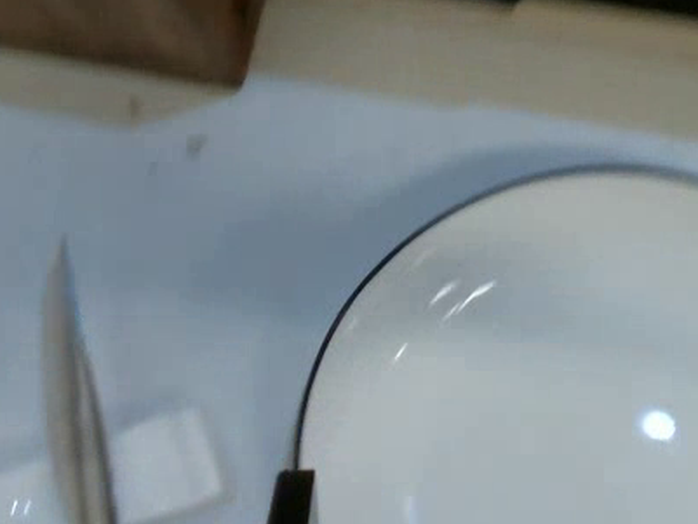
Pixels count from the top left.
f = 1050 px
> I want to know how far the plate at (615,420) is from pixel (622,145). (in cm) Tell me briefly.
Roughly 9.3 centimeters in a straight line.
> Range to the plate at (615,420)? (in cm) Tell me briefly.
32.8 centimeters or so.
> So how far away from us is pixel (300,394) in this picture? (in cm) Tell me briefly.
Roughly 34.3 centimeters from the viewpoint.
> What is the Euclidean distance between pixel (528,194) and the knife at (82,420)? (in cm) Tell me briefly.
Best guess: 16.4 centimeters.
> I'd like the distance from the camera to pixel (413,510). (in cm) Tell me briefly.
About 32.5 centimeters from the camera.
> how far pixel (300,394) from pixel (413,510)
(in cm) Tell me briefly.
Around 5.3 centimeters.
> what is distance of pixel (530,282) to the camera
(in cm) Tell me briefly.
Depth: 33.7 centimeters.
> Please tell me the depth of the knife at (82,420) as seen from the camera. (in cm) Tell me briefly.
Depth: 35.0 centimeters.
